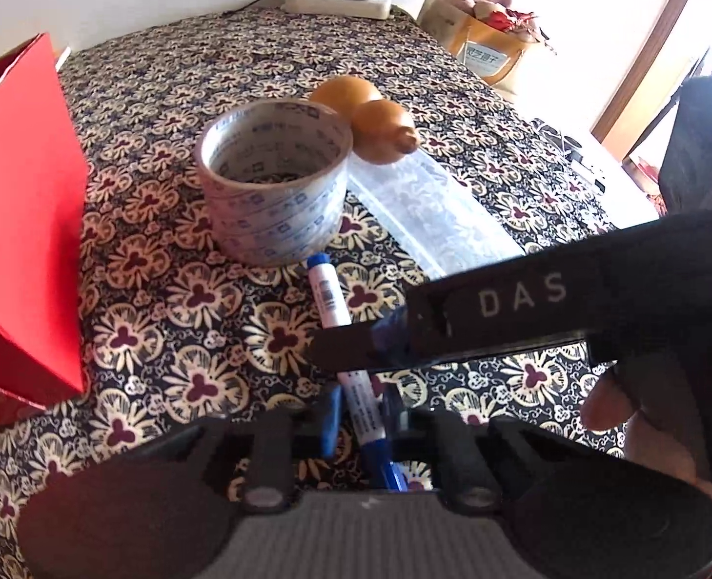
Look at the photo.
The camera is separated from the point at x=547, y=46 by forty-five centimetres.
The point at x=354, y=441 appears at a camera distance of fifteen centimetres.
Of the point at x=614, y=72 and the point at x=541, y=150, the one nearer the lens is the point at x=541, y=150.
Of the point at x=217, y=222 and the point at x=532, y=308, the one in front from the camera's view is the point at x=532, y=308.
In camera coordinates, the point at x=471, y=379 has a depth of eighteen centimetres.
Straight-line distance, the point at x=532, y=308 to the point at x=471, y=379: twelve centimetres.
